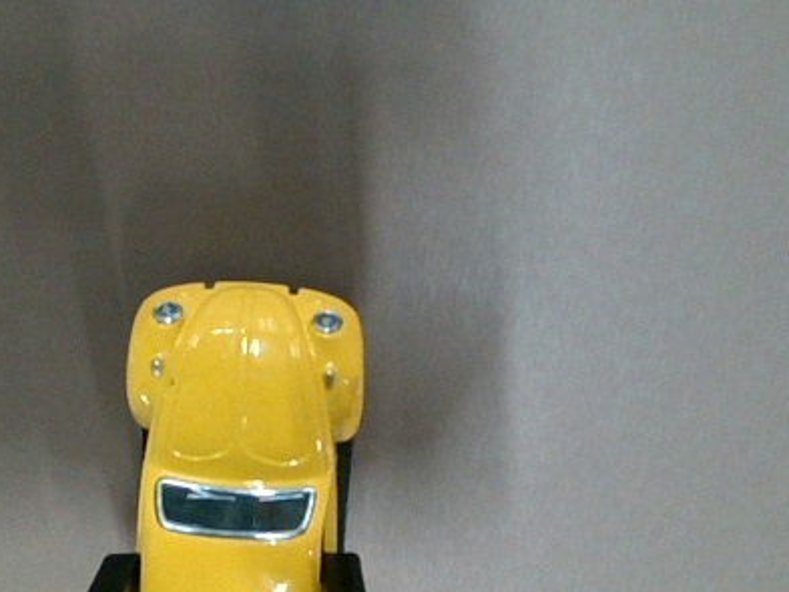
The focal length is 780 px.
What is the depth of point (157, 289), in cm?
16.3
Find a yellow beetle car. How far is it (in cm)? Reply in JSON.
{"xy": [245, 370], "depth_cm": 14.1}
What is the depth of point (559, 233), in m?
0.154
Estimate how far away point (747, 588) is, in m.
0.170
